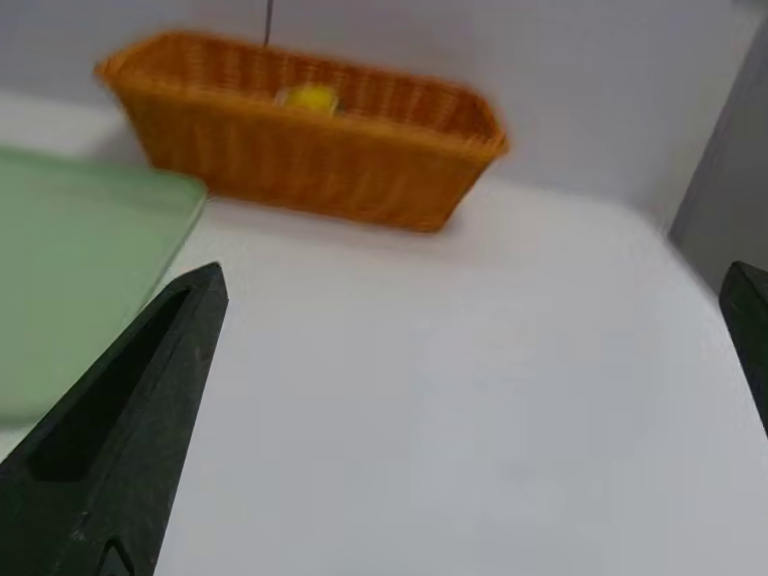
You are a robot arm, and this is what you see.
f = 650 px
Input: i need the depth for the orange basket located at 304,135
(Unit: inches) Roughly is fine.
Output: 17in
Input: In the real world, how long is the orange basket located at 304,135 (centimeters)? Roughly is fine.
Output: 25cm
